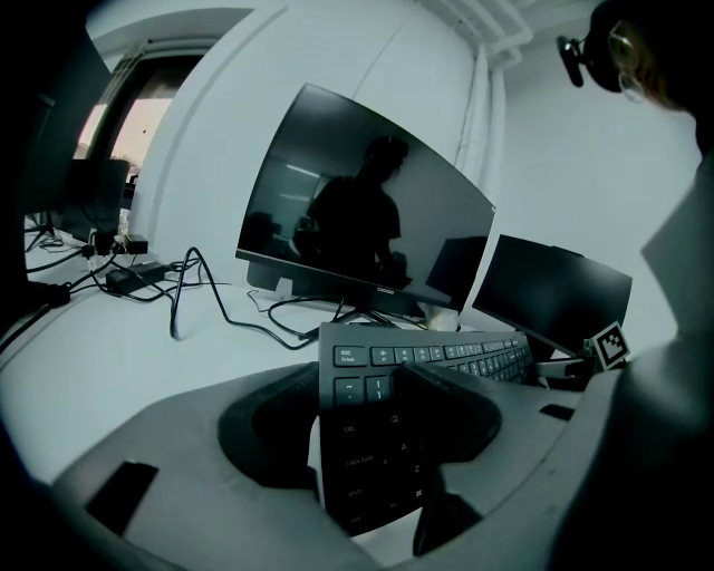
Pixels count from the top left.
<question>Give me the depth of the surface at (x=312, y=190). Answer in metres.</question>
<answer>Approximately 0.267 metres.</answer>
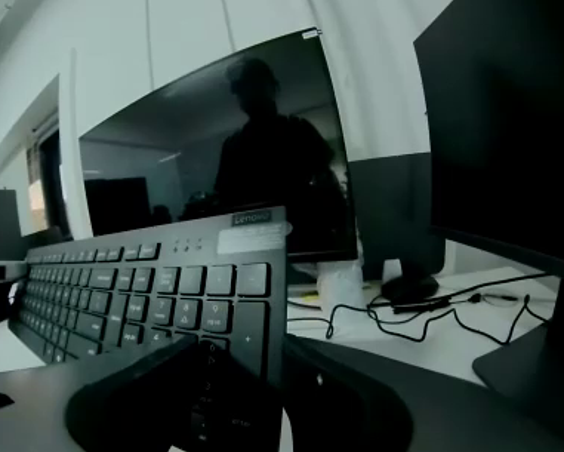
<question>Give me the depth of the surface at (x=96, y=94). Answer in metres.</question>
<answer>Approximately 0.636 metres.</answer>
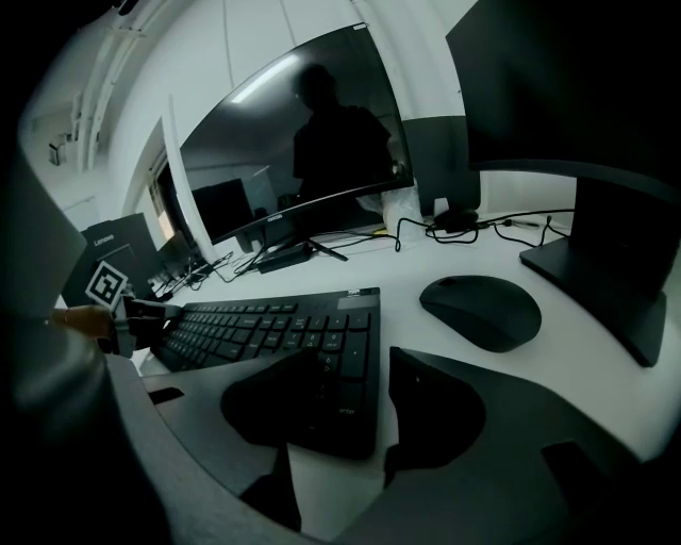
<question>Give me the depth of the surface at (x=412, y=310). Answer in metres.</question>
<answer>Approximately 0.157 metres.</answer>
